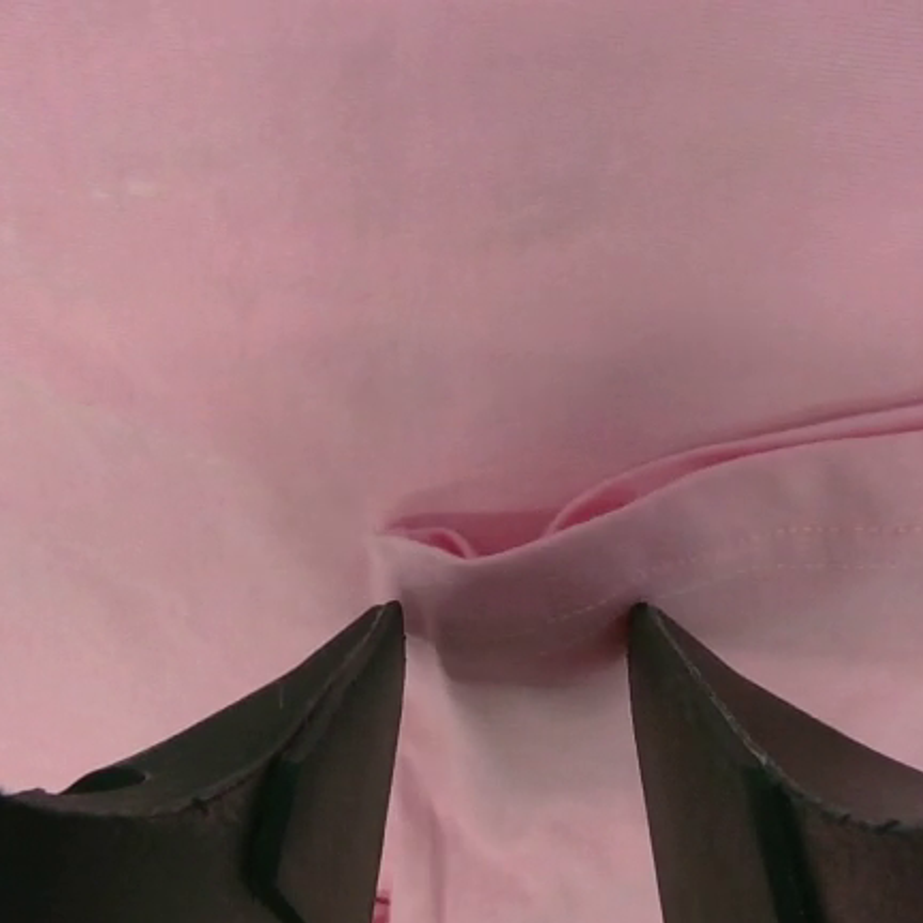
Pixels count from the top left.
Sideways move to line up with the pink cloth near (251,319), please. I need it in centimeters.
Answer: left by 4.5 cm
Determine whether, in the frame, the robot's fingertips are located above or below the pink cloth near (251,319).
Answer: below
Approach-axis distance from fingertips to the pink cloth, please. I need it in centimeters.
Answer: approximately 3.6 cm
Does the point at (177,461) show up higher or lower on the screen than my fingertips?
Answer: higher
